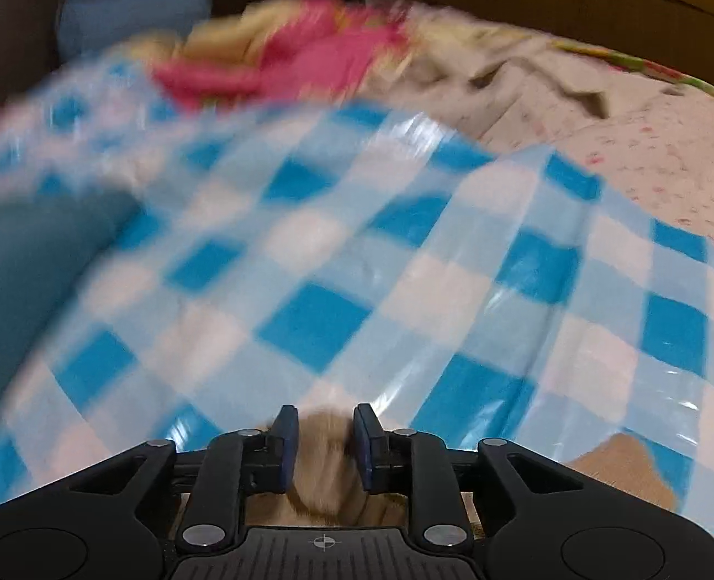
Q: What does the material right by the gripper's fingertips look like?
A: It looks like soft tan or brown fabric, bunched up between and behind the fingers.
Q: How much farther into the scene does the point at (28, 59) lie than the point at (455, 389)? Tell me briefly.
A: Looks like 12.4 inches.
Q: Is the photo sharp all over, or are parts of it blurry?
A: Parts of it are blurry, especially towards the left side.
Q: I want to know how far the spot at pixel (322, 463) is from the camera. Tell me briefly.
A: It's 5.5 inches away.
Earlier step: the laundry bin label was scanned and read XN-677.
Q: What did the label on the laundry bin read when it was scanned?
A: The laundry bin label read XN-677.
Q: Checking: how far is the point at (424, 178) from my camera right now? Tell me briefly.
A: 13.3 inches from the camera.
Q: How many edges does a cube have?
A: Twelve edges
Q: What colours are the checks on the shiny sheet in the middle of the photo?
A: The checks are blue, light blue and white.
